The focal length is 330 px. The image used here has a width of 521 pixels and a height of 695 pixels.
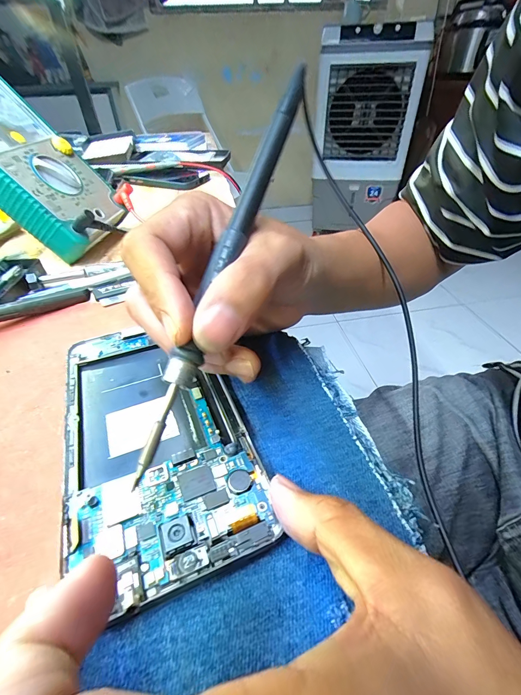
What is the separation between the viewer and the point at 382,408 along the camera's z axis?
0.329m

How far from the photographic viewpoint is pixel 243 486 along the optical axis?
132 mm

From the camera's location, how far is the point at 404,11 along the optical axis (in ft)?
5.478

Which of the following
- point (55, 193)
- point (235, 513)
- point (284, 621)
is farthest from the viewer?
point (55, 193)

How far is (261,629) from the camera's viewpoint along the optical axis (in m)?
0.102

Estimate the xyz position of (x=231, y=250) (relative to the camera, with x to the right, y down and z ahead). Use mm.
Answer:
(-12, -42, 141)

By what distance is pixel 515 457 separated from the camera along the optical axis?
0.914ft

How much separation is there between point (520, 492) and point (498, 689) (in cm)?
25.9

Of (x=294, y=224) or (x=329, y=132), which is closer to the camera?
(x=329, y=132)

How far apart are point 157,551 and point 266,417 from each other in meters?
0.073

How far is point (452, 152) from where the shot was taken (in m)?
0.268

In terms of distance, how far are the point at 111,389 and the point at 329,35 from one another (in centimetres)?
198.8

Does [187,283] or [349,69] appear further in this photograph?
[349,69]

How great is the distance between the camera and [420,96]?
164.0 cm

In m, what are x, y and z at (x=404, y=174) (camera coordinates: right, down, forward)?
(0.799, -0.959, 1.826)

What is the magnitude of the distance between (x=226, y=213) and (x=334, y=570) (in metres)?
0.148

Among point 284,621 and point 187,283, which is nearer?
point 284,621

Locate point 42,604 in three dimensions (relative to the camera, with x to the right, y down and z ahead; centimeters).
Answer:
(-4.4, 5.2, 6.7)

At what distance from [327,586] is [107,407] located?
0.414ft

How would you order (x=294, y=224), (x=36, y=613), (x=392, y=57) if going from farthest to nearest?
(x=294, y=224), (x=392, y=57), (x=36, y=613)

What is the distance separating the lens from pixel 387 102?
164.2 centimetres

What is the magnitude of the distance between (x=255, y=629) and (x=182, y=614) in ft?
0.079

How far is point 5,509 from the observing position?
13.6cm
